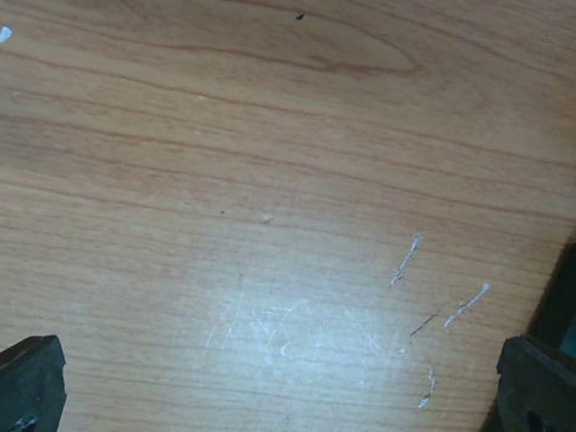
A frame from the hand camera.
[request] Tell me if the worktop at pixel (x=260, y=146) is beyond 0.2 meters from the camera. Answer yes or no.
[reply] No
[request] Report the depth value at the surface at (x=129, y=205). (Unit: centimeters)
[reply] 13.3 centimeters
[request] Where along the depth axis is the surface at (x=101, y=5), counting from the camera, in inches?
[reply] 4.5 inches
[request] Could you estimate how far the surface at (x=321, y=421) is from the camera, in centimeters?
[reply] 17.1 centimeters
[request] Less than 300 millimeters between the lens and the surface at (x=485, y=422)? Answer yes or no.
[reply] Yes
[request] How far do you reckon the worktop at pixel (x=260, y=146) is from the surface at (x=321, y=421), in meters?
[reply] 0.103 meters
